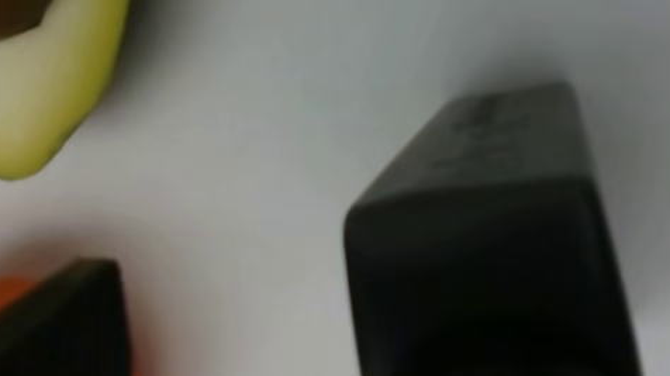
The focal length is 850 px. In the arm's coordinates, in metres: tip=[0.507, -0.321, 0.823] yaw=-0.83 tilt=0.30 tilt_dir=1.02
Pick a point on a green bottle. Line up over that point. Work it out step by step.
Green bottle: pixel (484, 248)
Where the gripper would land: (472, 304)
Offset right in the image ~ 0.002 m
Offset up in the image ~ 0.013 m
Image right, in the arm's axes = (cos(yaw), sin(yaw)) = (cos(-0.83), sin(-0.83)) = (0.675, -0.738)
Image up, in the arm's axes = (-sin(yaw), cos(yaw)) = (0.738, 0.675)
Move = offset right * image right + offset up * image up = 0.002 * (0.675, -0.738) + 0.013 * (0.738, 0.675) = (0.011, 0.007) m
Target = tip + move = (0.507, -0.321) + (0.011, 0.007) = (0.518, -0.314) m
Length of the move = sqrt(0.011**2 + 0.007**2) = 0.013 m
Lined up to begin with (within 0.02 m)? 0.013 < 0.02, so yes
